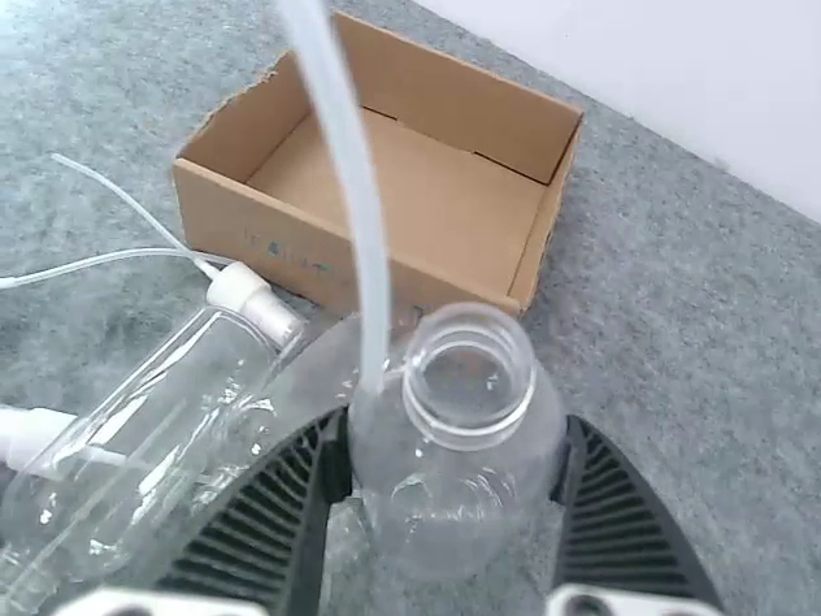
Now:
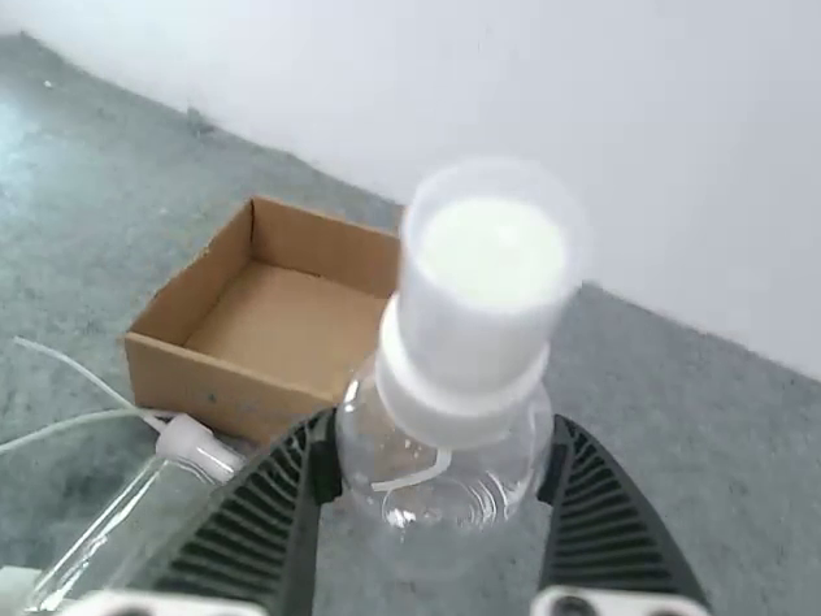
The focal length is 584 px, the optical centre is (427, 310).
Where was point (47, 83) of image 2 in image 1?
out of view
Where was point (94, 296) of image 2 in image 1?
[145, 117]
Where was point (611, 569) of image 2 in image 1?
on the gripper
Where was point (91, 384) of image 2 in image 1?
[139, 216]
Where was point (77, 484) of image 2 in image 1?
[121, 324]
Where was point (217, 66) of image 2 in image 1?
out of view
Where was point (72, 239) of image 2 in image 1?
[123, 48]
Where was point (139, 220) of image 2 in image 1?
[198, 33]
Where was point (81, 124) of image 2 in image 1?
out of view
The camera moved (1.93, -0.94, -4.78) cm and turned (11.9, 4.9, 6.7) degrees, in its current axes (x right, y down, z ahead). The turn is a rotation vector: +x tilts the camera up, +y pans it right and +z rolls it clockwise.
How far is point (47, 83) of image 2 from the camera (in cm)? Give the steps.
In image 1: out of view, so can't triangulate
Depth ~ 53.5 cm
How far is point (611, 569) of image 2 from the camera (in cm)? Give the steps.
In image 1: it moves with the camera, so can't triangulate
Depth ~ 8.6 cm
